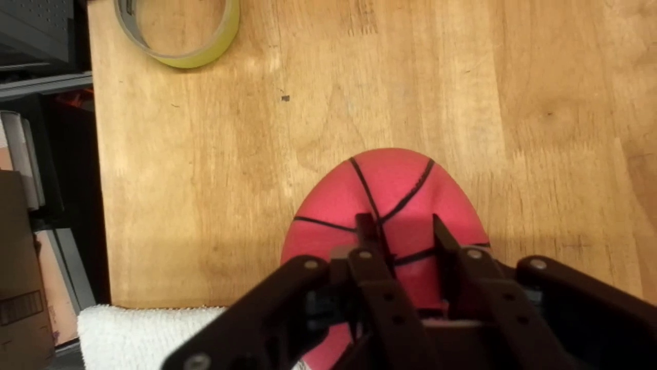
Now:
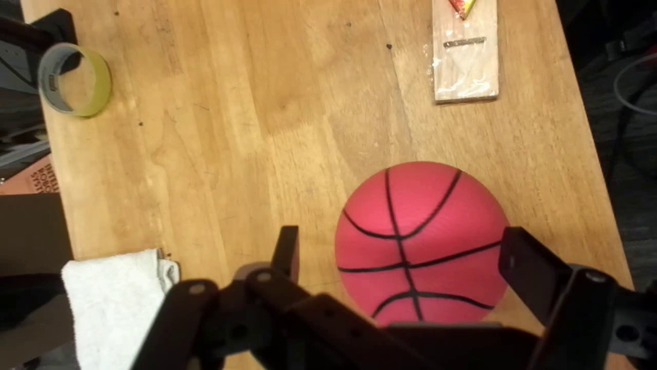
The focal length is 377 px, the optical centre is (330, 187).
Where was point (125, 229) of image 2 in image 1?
[226, 264]
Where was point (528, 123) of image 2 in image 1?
out of view
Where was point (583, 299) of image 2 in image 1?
on the gripper
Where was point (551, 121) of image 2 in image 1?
out of view
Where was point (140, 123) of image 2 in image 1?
[285, 97]
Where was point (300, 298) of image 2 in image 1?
on the gripper
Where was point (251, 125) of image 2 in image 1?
[489, 131]
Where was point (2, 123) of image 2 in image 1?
out of view
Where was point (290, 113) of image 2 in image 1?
[559, 125]
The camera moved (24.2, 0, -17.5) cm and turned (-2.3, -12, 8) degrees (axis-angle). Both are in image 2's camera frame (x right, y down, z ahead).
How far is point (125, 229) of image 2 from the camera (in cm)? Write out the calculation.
In image 1: (226, 264)
Lens distortion: small
With the camera's turn undone = (226, 264) rotated by (2.3, 12, -8) degrees = (318, 254)
Disparity in x = 318 - 125 = 193 px
Pixels from centre = 318 - 330 = -12 px
Depth = (focal length * move right - pixels from centre * move ahead) / disparity = (377 * 24.2 - (-12) * (-17.5)) / 193 = (9123.4 - 210) / 193 = 8913.4 / 193 = 46.2 cm
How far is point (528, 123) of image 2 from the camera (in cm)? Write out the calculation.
In image 1: out of view, so can't triangulate
Depth ~ 32.7 cm
